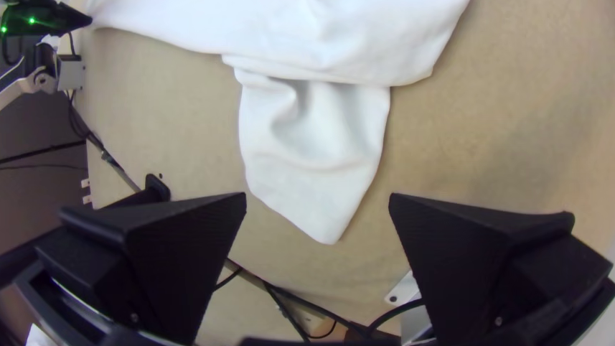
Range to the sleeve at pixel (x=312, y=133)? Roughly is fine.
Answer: It's about 17 cm away.
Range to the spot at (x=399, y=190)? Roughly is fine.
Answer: It's about 19 cm away.
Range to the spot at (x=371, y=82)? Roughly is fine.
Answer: It's about 16 cm away.
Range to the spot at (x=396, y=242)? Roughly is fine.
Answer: It's about 20 cm away.
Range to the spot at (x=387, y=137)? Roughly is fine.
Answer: It's about 18 cm away.
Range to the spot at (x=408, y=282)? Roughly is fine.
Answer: It's about 21 cm away.
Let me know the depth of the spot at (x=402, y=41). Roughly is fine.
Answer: Maybe 14 cm.
